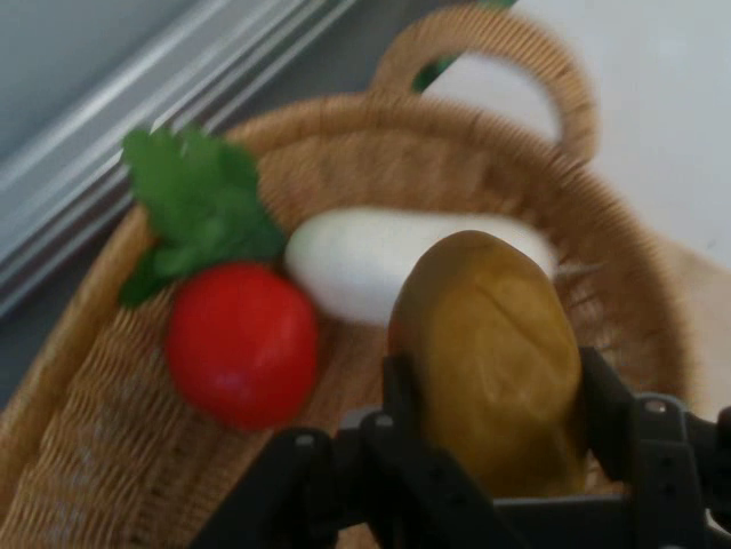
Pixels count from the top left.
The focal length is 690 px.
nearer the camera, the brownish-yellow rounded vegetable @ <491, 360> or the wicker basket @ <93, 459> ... brownish-yellow rounded vegetable
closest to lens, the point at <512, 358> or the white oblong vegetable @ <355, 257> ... point at <512, 358>
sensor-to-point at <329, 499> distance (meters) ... 0.130
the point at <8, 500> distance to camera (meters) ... 0.268
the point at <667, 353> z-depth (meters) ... 0.295
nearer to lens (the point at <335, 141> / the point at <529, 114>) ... point at <335, 141>
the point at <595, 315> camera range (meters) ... 0.329
